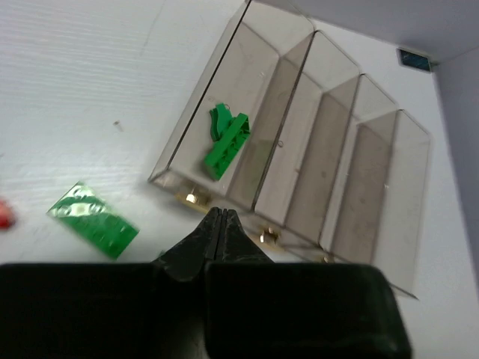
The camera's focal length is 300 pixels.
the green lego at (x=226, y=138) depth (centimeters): 28
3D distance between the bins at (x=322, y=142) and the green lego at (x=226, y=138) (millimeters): 129
